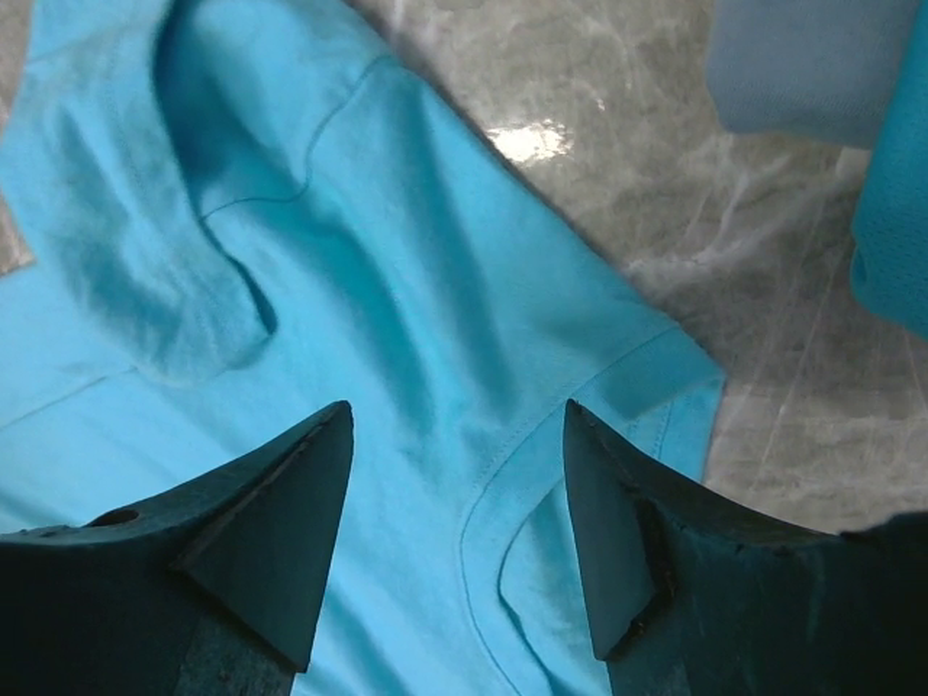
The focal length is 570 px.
Q1. are my fingertips left of the fabric located at <793, 65>?
A1. Yep.

Q2. In the frame, which way do you look from the cloth located at <891, 218> to find the fabric located at <793, 65>: down or up?
A2. up

Q3. So in this frame, is the gripper off to the left or the right of the cloth located at <891, 218>?
A3. left

Q4. Quick check: if the gripper pushes 1 centimetre straight ahead, do the fingertips go beyond the fabric located at <793, 65>?
A4. Nope.

